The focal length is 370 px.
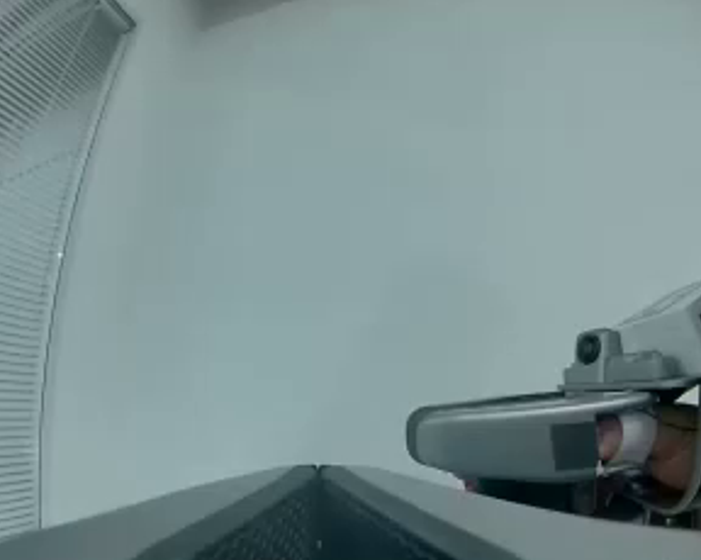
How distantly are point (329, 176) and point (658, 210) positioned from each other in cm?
93.4

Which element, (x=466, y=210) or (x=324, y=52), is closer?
(x=466, y=210)

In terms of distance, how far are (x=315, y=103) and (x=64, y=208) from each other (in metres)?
0.83

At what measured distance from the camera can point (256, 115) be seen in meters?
1.17

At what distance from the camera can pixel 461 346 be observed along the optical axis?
34.36 inches

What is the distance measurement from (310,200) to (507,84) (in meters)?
0.71

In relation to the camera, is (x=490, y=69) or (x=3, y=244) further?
(x=490, y=69)

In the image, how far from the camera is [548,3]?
107.5 centimetres

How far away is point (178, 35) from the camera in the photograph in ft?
4.43

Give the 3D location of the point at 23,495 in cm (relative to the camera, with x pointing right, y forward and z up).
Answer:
(-80.6, 63.3, -53.8)

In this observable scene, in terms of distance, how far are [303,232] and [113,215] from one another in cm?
62.1

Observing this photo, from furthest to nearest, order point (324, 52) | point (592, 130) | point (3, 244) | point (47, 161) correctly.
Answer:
point (324, 52) → point (592, 130) → point (47, 161) → point (3, 244)

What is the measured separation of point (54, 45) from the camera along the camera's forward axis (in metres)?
0.79

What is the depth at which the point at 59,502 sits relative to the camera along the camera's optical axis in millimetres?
710

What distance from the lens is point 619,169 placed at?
2.937 feet

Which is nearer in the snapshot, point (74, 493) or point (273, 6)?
point (74, 493)

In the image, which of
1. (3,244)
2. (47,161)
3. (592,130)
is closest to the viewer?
(3,244)

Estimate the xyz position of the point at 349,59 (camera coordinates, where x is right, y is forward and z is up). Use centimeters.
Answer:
(0.2, 116.0, 76.2)

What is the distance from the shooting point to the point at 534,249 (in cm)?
89.6

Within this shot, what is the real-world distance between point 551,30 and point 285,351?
4.467 feet

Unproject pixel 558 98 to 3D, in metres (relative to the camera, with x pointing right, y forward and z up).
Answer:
(0.638, 0.982, 0.552)

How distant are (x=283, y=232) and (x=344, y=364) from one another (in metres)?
0.41

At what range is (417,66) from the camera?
109.6 centimetres
